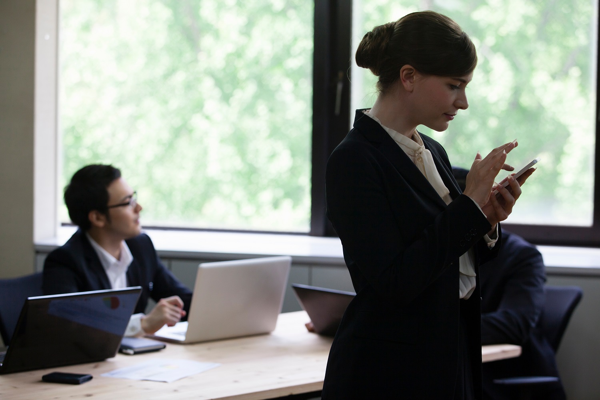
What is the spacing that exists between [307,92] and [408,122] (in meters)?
5.22

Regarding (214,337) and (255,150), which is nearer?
(214,337)

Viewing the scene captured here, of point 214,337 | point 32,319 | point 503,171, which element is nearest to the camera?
point 32,319

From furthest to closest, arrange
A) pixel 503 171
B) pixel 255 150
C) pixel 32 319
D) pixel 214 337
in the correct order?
pixel 255 150, pixel 503 171, pixel 214 337, pixel 32 319

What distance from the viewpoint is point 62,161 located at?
27.7ft

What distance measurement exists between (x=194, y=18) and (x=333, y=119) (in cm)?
110

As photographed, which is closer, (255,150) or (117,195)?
(117,195)

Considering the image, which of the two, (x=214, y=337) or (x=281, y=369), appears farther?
(x=214, y=337)

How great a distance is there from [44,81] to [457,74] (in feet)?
17.4

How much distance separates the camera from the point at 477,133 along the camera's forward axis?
7.21 meters

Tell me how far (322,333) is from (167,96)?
3.63m

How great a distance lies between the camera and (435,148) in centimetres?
282

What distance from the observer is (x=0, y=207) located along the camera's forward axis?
24.0 ft

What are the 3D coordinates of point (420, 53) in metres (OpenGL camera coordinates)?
(0.23, 0.28, -2.40)

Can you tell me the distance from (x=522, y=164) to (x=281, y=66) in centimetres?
167

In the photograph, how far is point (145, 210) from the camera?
827 centimetres

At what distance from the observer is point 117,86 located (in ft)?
26.9

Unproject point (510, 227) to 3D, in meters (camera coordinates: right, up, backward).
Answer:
(1.20, -0.15, -7.25)

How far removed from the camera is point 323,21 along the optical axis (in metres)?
7.57

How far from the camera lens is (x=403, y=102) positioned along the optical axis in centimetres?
252

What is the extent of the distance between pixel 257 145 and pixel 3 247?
1.67 meters

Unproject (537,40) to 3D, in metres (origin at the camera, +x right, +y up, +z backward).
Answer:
(1.31, 0.88, -6.99)

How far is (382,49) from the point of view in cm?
254
